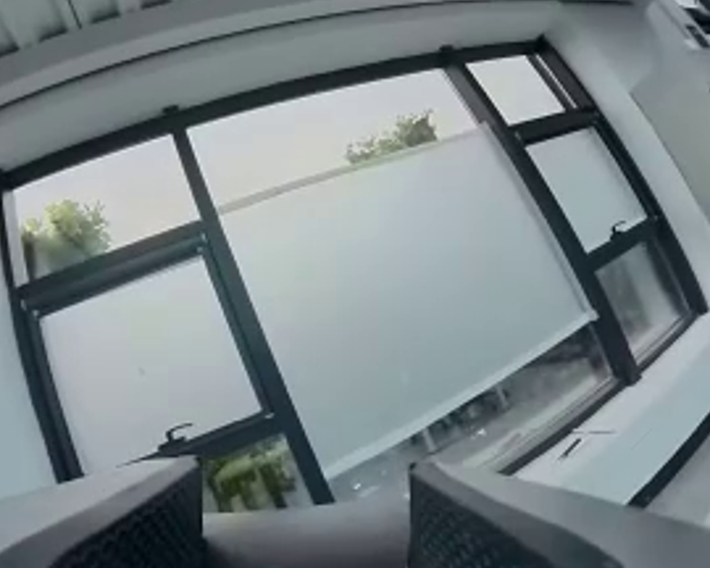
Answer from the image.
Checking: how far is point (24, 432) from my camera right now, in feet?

3.7

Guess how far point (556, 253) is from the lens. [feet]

6.8

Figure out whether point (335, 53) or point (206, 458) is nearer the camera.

point (206, 458)

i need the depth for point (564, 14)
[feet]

7.6

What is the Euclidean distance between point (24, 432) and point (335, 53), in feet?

7.4

